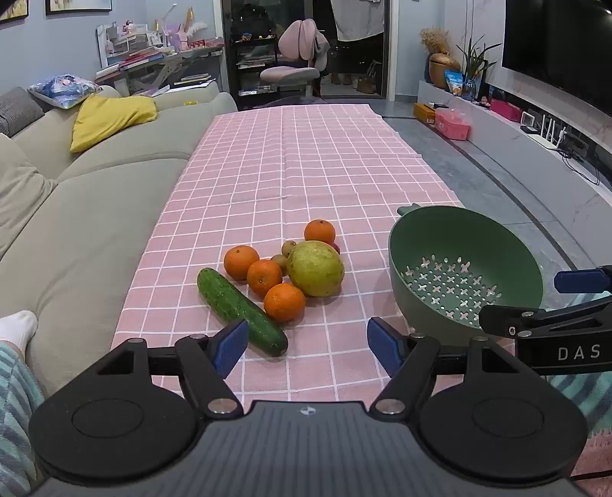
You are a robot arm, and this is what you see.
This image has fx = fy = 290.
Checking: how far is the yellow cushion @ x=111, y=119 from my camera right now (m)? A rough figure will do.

0.94 m

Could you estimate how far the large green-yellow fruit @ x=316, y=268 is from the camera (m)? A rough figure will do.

0.31 m

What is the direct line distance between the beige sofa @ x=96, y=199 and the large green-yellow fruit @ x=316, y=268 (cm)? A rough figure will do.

62 cm

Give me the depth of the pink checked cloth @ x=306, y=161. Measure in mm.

623 mm

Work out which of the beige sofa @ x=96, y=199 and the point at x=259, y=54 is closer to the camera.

The beige sofa @ x=96, y=199

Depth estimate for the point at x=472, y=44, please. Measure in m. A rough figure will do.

1.59 m

